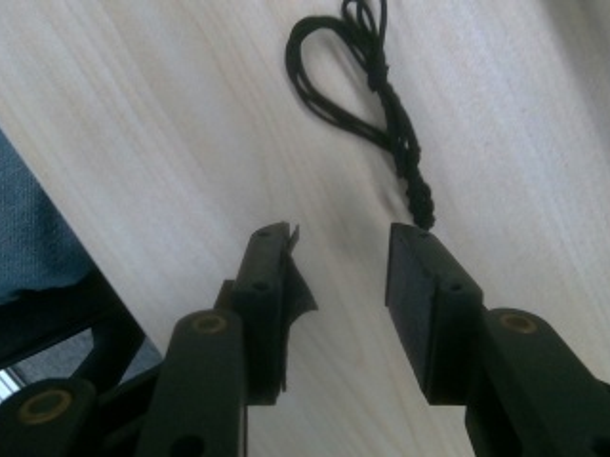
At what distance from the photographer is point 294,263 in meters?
0.142

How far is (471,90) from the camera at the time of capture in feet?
0.403

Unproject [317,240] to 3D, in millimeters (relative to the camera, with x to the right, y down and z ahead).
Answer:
(4, 4, 140)

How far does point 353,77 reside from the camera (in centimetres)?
12.4

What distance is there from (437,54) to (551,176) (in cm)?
5.2

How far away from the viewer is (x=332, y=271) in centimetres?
14.2

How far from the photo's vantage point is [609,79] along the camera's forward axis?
0.119m

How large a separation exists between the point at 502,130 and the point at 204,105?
92 millimetres

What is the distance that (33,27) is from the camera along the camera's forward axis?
12.7 centimetres

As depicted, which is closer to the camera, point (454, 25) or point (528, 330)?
point (528, 330)

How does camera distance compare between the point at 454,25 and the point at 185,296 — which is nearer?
the point at 454,25

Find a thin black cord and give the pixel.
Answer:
[376,105]

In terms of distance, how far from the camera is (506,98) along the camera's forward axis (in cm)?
12.3

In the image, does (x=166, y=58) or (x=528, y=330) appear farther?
(x=166, y=58)

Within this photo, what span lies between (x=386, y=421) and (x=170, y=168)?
0.122 meters

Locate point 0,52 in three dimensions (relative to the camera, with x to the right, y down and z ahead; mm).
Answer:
(-96, -56, 130)

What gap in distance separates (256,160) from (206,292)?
5.1 cm

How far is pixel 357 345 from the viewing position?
5.89 inches
